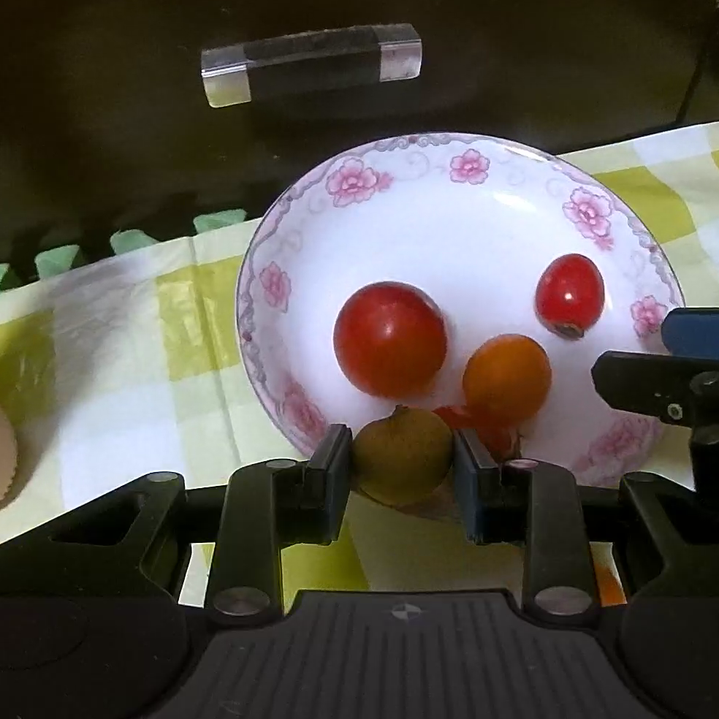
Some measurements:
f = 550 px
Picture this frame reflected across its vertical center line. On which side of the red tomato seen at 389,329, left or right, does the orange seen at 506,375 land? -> left
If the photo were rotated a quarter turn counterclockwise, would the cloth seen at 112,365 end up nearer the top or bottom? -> bottom
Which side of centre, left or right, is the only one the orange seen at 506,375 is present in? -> right
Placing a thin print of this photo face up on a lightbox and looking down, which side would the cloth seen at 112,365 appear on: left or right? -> left
